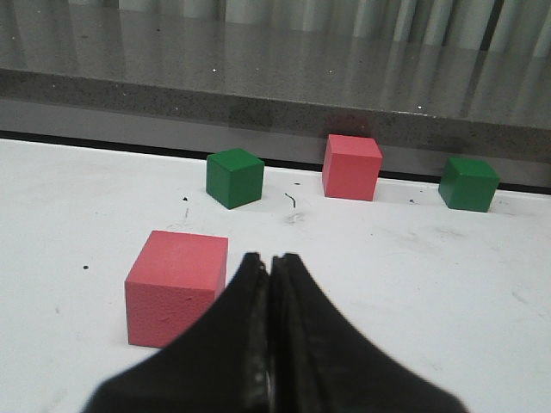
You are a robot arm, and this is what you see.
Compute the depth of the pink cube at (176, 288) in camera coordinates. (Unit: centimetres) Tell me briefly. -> In this image, the depth of the pink cube at (176, 288) is roughly 27.4 cm.
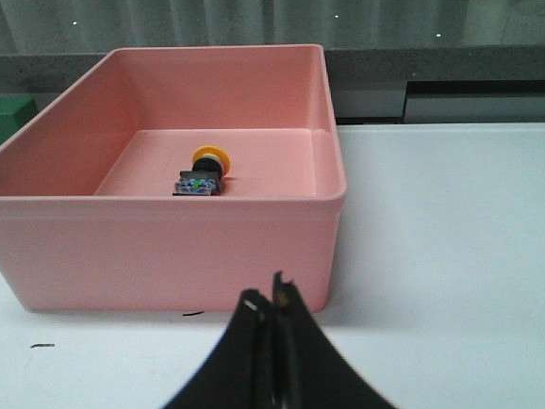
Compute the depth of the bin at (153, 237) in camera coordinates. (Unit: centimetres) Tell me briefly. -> In this image, the depth of the bin at (153, 237) is roughly 28.1 cm.
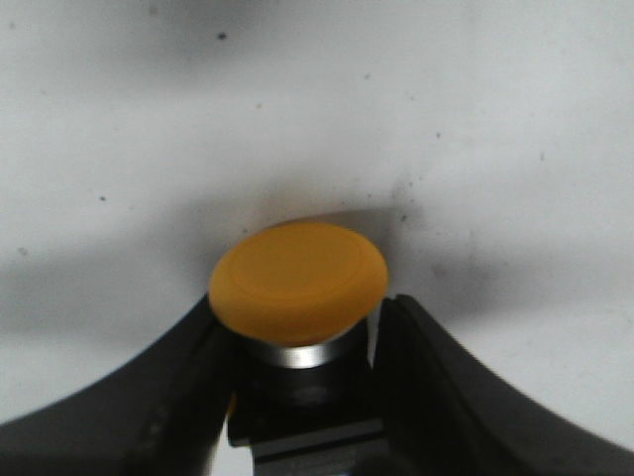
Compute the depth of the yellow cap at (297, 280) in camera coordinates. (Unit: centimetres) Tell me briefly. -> In this image, the depth of the yellow cap at (297, 280) is roughly 10.2 cm.
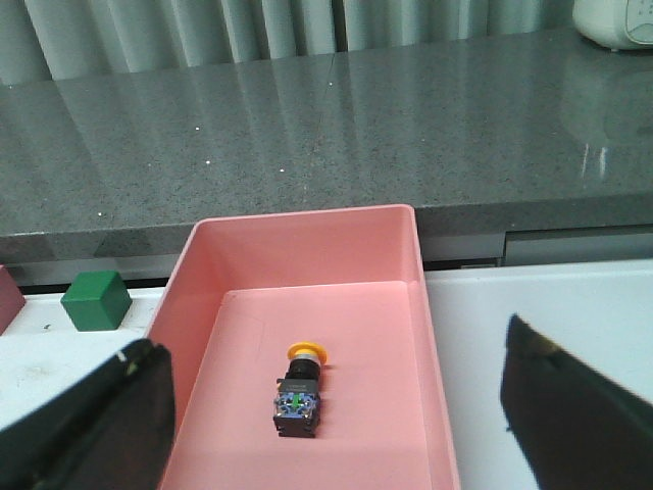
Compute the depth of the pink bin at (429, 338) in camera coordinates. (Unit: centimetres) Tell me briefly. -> In this image, the depth of the pink bin at (429, 338) is roughly 37.9 cm.
